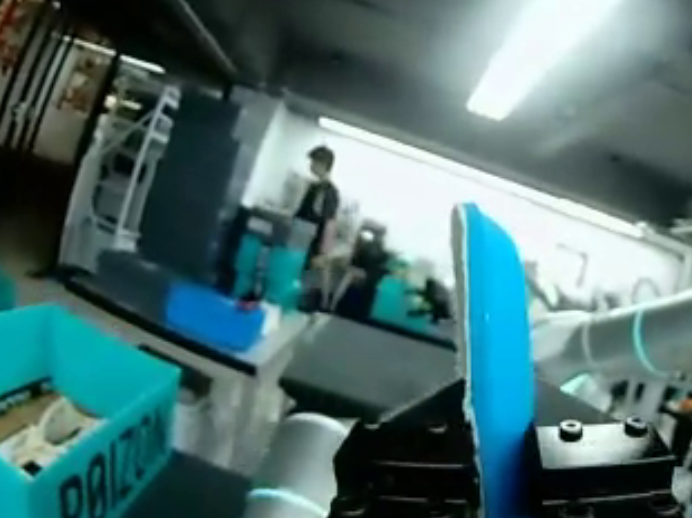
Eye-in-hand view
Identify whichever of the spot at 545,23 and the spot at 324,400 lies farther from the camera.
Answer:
the spot at 545,23
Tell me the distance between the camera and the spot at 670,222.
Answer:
3.74 metres
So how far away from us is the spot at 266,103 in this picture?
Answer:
4.60 metres
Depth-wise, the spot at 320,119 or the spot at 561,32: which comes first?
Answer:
the spot at 561,32
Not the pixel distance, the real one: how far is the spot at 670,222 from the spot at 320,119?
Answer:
3.64 metres
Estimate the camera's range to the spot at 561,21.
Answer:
1.74 metres
